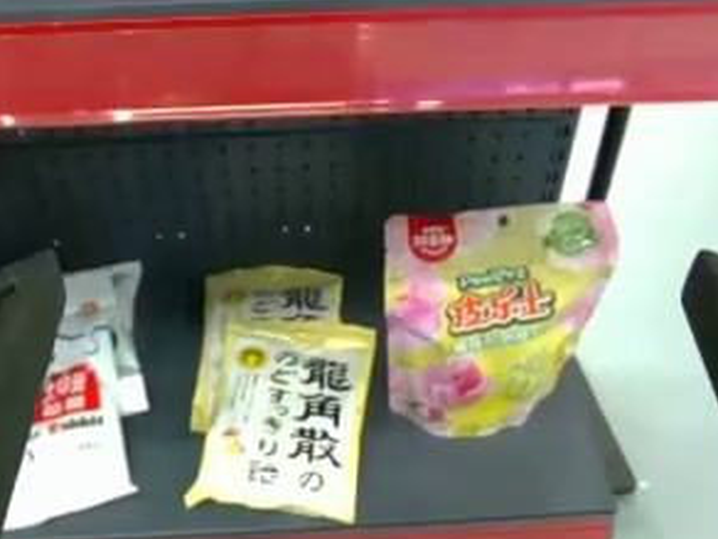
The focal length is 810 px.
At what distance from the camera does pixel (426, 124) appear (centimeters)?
74.3 cm
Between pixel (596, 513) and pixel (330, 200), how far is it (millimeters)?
363 mm
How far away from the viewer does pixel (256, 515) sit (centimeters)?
62.1 cm
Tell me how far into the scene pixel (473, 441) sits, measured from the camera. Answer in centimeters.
68.8 cm
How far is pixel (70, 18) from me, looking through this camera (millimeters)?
322 mm
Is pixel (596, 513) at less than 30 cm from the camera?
No
